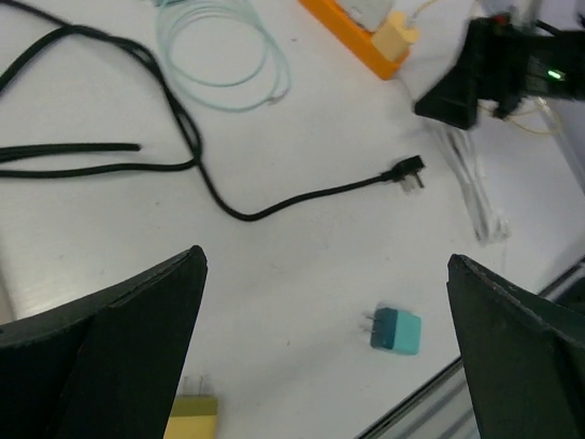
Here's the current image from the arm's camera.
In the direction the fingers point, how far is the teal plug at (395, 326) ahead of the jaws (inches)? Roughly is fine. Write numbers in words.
Four inches
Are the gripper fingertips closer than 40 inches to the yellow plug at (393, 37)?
Yes
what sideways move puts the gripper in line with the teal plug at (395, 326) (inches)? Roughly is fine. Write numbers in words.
Two inches to the right
